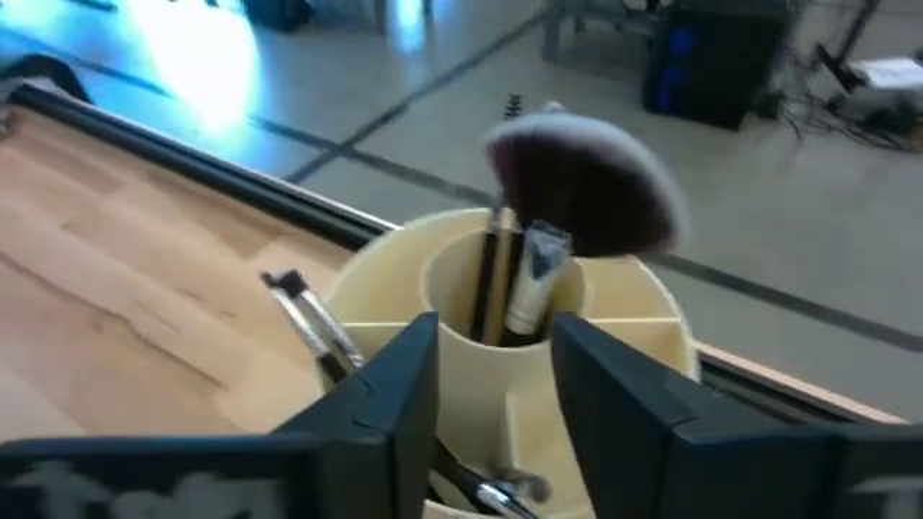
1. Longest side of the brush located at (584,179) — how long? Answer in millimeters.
74 millimeters
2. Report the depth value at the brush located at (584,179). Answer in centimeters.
15.0 centimeters
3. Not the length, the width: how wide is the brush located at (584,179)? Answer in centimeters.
3.7 centimeters
